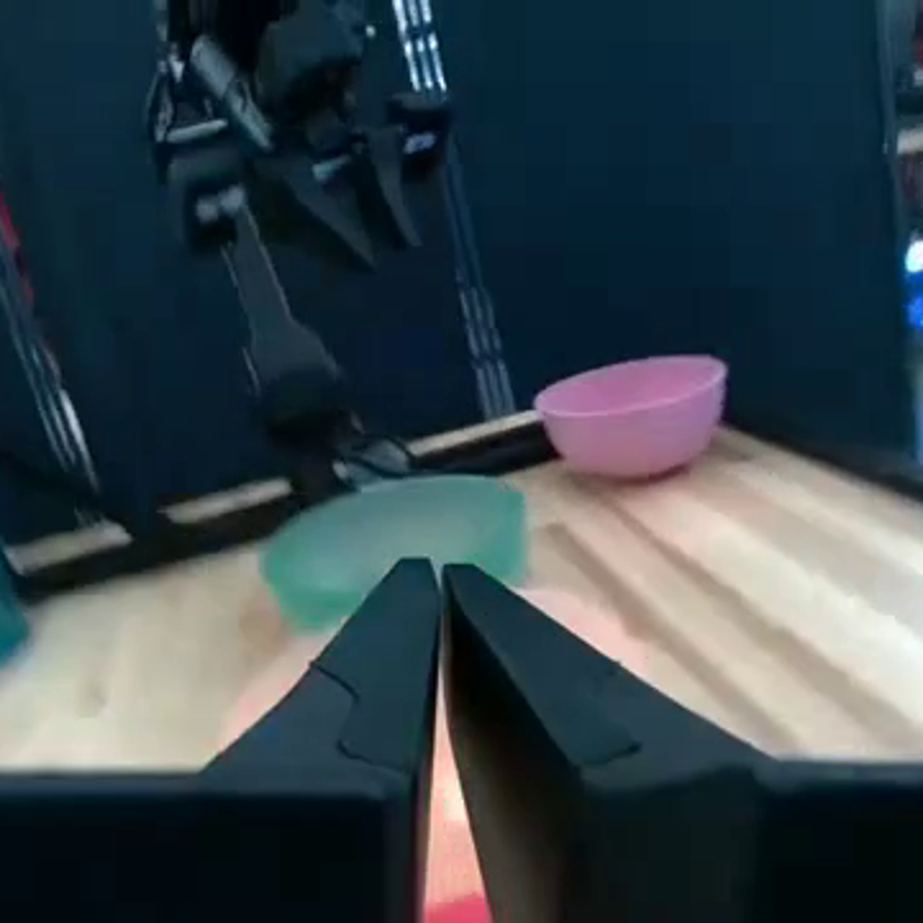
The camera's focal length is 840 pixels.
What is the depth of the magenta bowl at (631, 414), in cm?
65.0
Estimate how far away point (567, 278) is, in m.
1.649
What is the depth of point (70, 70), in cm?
152.9
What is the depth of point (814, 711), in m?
0.364
